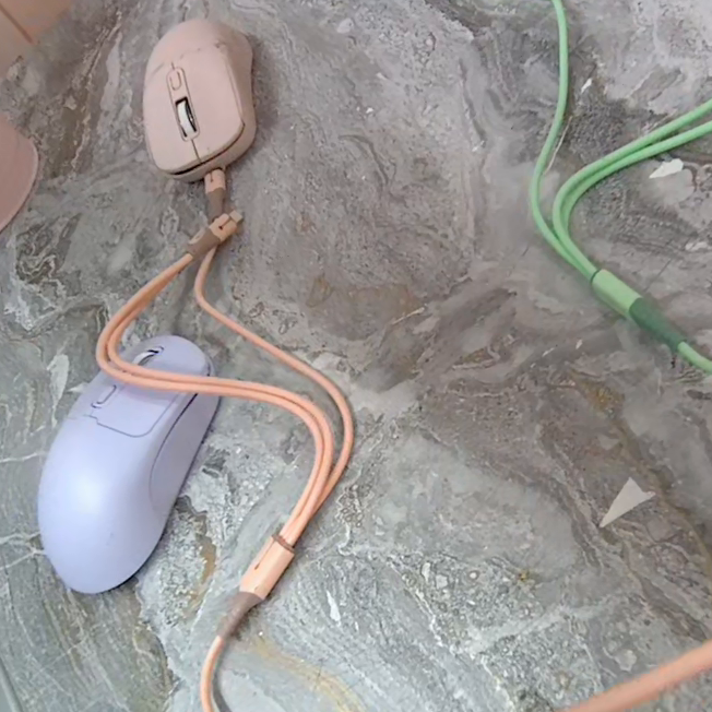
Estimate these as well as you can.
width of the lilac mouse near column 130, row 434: 0.054 m.
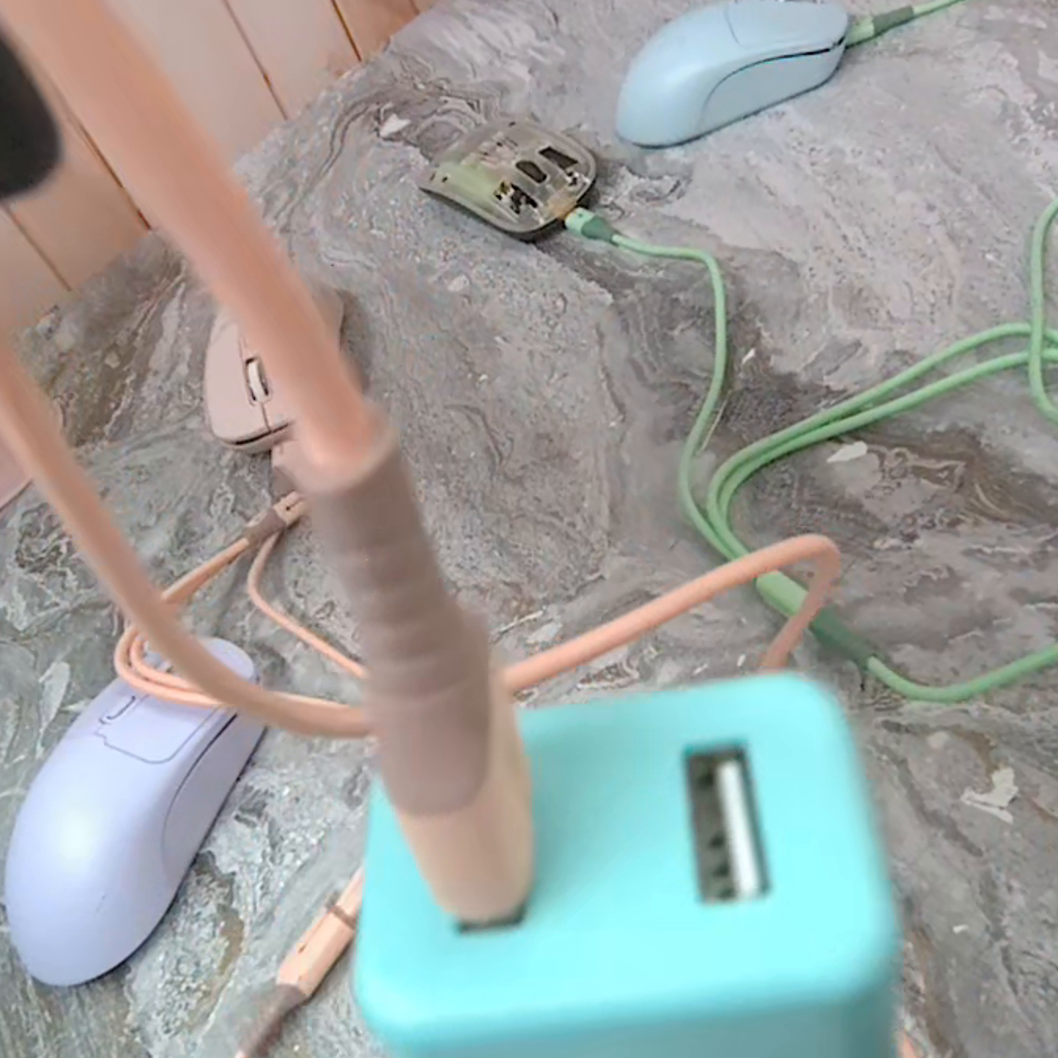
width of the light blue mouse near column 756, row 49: 0.048 m.
